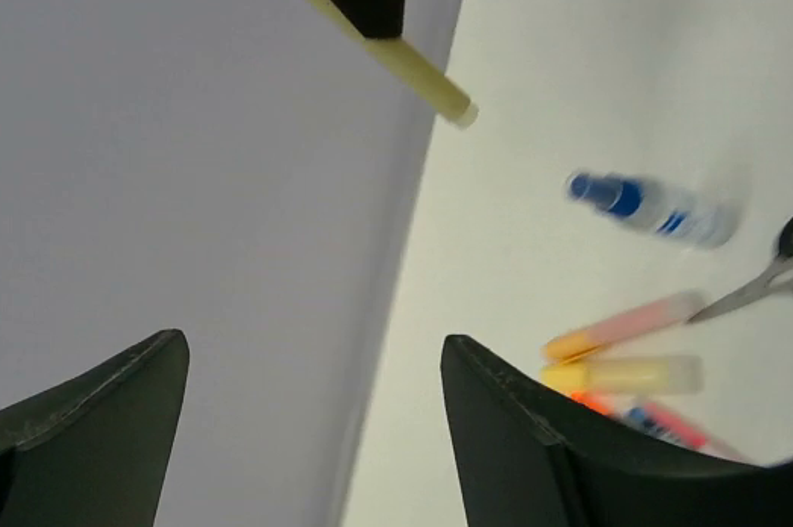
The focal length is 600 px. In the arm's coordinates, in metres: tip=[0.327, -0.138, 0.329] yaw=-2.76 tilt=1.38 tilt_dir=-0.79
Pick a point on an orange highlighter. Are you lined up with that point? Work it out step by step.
Orange highlighter: pixel (669, 311)
Where the gripper would land if lowered vertically: right of the picture
Gap right in the picture ≈ -0.109 m
Gap up in the picture ≈ 0.057 m
Picture right, in the arm's axes = (cos(yaw), sin(yaw)) = (cos(-2.76), sin(-2.76)) = (-0.928, -0.372)
Picture up, in the arm's axes = (-sin(yaw), cos(yaw)) = (0.372, -0.928)
Move = gap right × picture right + gap up × picture up = -0.109 × (-0.928, -0.372) + 0.057 × (0.372, -0.928) = (0.122, -0.012) m
Target = tip + move = (0.327, -0.138) + (0.122, -0.012) = (0.449, -0.150) m
Distance to move = √(0.122² + (-0.012)²) = 0.123 m
Lined up (within 0.02 m)? 0.123 ≥ 0.02, so no
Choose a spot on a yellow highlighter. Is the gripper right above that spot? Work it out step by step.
Yellow highlighter: pixel (404, 61)
Where the gripper would land if lowered vertically: right of the picture
Gap right in the picture ≈ -0.008 m
Gap up in the picture ≈ 0.098 m
Picture right, in the arm's axes = (cos(yaw), sin(yaw)) = (cos(-2.76), sin(-2.76)) = (-0.928, -0.372)
Picture up, in the arm's axes = (-sin(yaw), cos(yaw)) = (0.372, -0.928)
Move = gap right × picture right + gap up × picture up = -0.008 × (-0.928, -0.372) + 0.098 × (0.372, -0.928) = (0.044, -0.088) m
Target = tip + move = (0.327, -0.138) + (0.044, -0.088) = (0.371, -0.226) m
Distance to move = √(0.044² + (-0.088)²) = 0.098 m
Lined up (within 0.02 m)? 0.098 ≥ 0.02, so no
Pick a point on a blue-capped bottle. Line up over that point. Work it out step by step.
Blue-capped bottle: pixel (642, 202)
Where the gripper would land if lowered vertically: right of the picture
Gap right in the picture ≈ -0.062 m
Gap up in the picture ≈ 0.103 m
Picture right, in the arm's axes = (cos(yaw), sin(yaw)) = (cos(-2.76), sin(-2.76)) = (-0.928, -0.372)
Picture up, in the arm's axes = (-sin(yaw), cos(yaw)) = (0.372, -0.928)
Move = gap right × picture right + gap up × picture up = -0.062 × (-0.928, -0.372) + 0.103 × (0.372, -0.928) = (0.096, -0.073) m
Target = tip + move = (0.327, -0.138) + (0.096, -0.073) = (0.423, -0.211) m
Distance to move = √(0.096² + (-0.073)²) = 0.121 m
Lined up before moving (within 0.02 m)? 0.121 ≥ 0.02, so no
